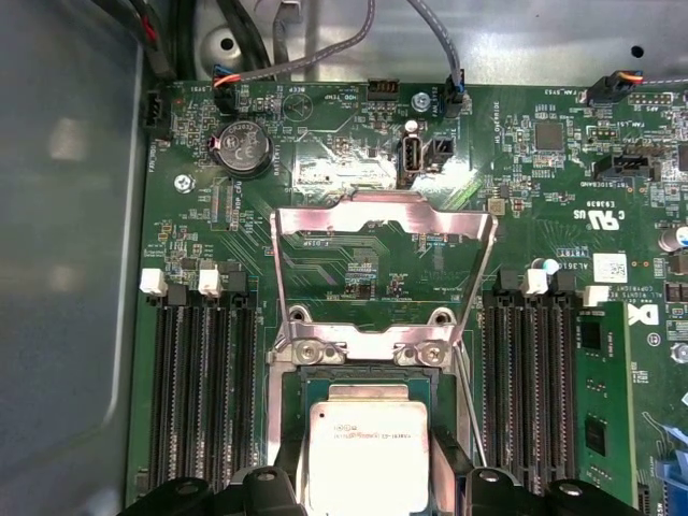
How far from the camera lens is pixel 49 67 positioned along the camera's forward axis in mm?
119

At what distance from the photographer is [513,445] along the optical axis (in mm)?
156

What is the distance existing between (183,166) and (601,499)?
0.559 ft

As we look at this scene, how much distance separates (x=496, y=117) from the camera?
0.17 meters

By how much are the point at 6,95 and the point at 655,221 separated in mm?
219

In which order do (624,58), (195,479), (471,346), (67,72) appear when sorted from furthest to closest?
(624,58)
(471,346)
(67,72)
(195,479)

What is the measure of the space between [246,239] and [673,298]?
16.8cm

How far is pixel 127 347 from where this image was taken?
0.526 ft

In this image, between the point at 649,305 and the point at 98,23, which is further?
the point at 649,305

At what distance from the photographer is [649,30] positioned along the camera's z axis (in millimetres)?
190

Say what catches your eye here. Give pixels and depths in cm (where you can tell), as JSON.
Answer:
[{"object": "cpu cover", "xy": [383, 211]}, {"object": "green motherboard", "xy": [355, 162], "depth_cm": 17.1}]

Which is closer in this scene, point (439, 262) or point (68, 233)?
point (68, 233)

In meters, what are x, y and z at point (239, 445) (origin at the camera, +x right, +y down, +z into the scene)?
(-0.039, 0.068, 0.158)

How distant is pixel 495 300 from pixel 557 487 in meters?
0.07

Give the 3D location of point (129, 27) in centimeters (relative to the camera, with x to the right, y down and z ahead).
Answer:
(-7.2, -7.9, 14.2)

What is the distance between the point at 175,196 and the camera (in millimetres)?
169

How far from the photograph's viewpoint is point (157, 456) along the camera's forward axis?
0.517 feet

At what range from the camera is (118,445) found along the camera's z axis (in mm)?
156
